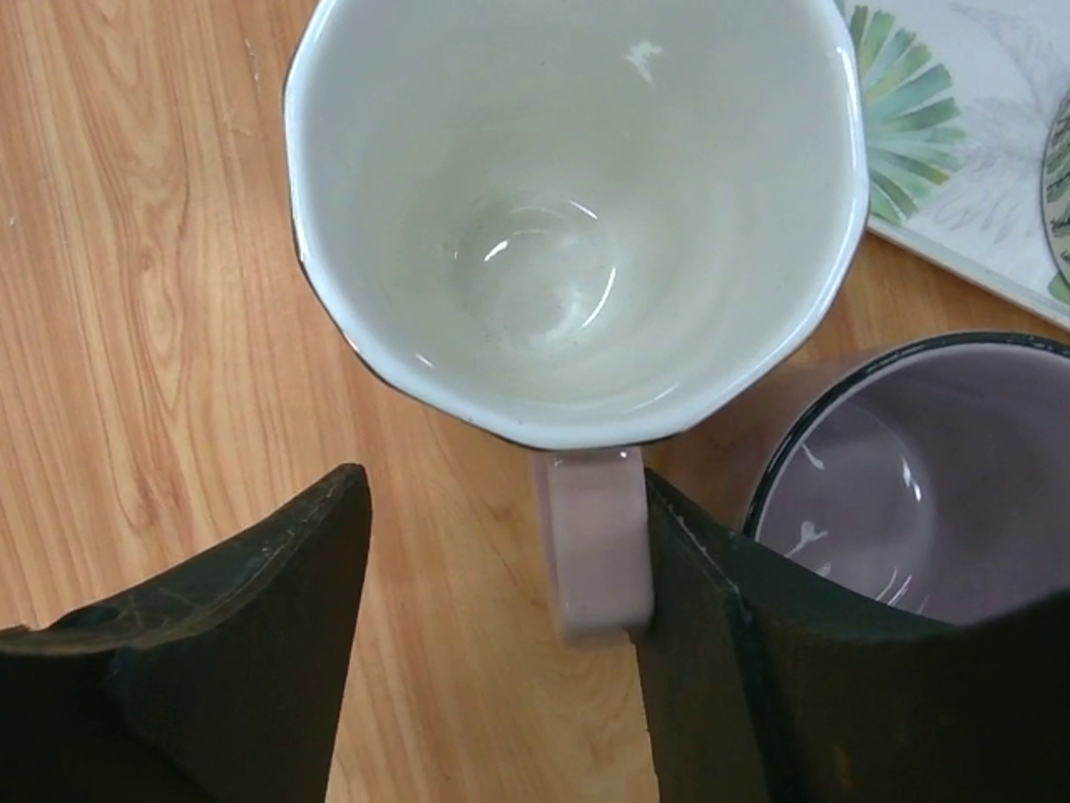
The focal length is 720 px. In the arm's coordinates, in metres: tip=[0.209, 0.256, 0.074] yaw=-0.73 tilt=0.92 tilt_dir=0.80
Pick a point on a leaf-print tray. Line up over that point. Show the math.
Leaf-print tray: at (968, 62)
Where the gripper would land: (467, 467)
Offset right in the picture ~ 0.145 m
Offset up in the picture ~ 0.117 m
Picture right, in the arm's axes = (cos(yaw), sin(yaw)) = (cos(-0.73), sin(-0.73)) = (0.745, -0.667)
Picture up, in the arm's axes = (-sin(yaw), cos(yaw)) = (0.667, 0.745)
Move = offset right * picture right + offset up * picture up = 0.145 * (0.745, -0.667) + 0.117 * (0.667, 0.745) = (0.186, -0.010) m
Target = tip + move = (0.209, 0.256) + (0.186, -0.010) = (0.395, 0.246) m
Length of the move = sqrt(0.186**2 + (-0.010)**2) = 0.186 m
Already lined up (within 0.02 m)? 0.186 >= 0.02, so no
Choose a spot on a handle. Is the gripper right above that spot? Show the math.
Handle: at (589, 484)
Where the gripper would land: (467, 467)
Offset right in the picture ~ 0.019 m
Offset up in the picture ~ 0.003 m
Picture right, in the arm's axes = (cos(yaw), sin(yaw)) = (cos(-0.73), sin(-0.73)) = (0.745, -0.667)
Picture up, in the arm's axes = (-sin(yaw), cos(yaw)) = (0.667, 0.745)
Move = offset right * picture right + offset up * picture up = 0.019 * (0.745, -0.667) + 0.003 * (0.667, 0.745) = (0.016, -0.010) m
Target = tip + move = (0.209, 0.256) + (0.016, -0.010) = (0.225, 0.246) m
Length of the move = sqrt(0.016**2 + (-0.010)**2) = 0.019 m
Lined up (within 0.02 m)? 0.019 < 0.02, so yes
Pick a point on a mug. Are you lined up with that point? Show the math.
Mug: at (579, 291)
Where the gripper would land: (467, 467)
Offset right in the picture ~ 0.030 m
Offset up in the picture ~ 0.049 m
Picture right, in the arm's axes = (cos(yaw), sin(yaw)) = (cos(-0.73), sin(-0.73)) = (0.745, -0.667)
Picture up, in the arm's axes = (-sin(yaw), cos(yaw)) = (0.667, 0.745)
Move = offset right * picture right + offset up * picture up = 0.030 * (0.745, -0.667) + 0.049 * (0.667, 0.745) = (0.055, 0.016) m
Target = tip + move = (0.209, 0.256) + (0.055, 0.016) = (0.264, 0.272) m
Length of the move = sqrt(0.055**2 + 0.016**2) = 0.057 m
Lined up (within 0.02 m)? 0.057 >= 0.02, so no
